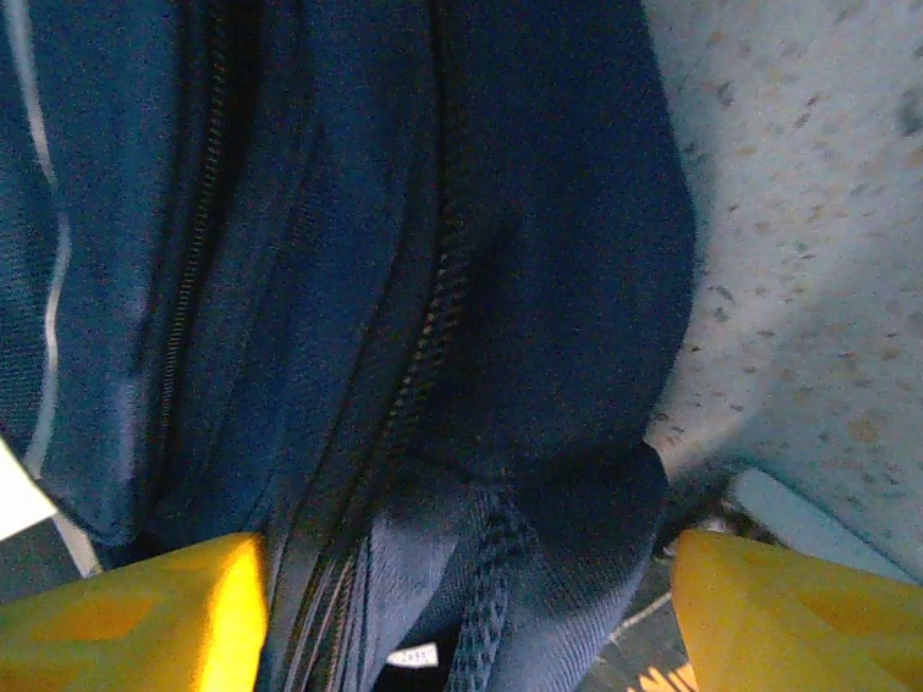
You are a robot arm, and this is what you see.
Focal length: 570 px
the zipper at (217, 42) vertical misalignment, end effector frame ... Up by 7.7cm.
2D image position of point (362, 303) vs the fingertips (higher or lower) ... Higher.
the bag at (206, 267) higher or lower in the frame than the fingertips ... Higher.
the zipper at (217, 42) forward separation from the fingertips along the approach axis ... 3.8cm.
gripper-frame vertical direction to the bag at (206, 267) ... Up.
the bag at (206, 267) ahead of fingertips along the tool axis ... 4.2cm.
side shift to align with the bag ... Left by 5.4cm.
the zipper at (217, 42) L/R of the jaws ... Left.
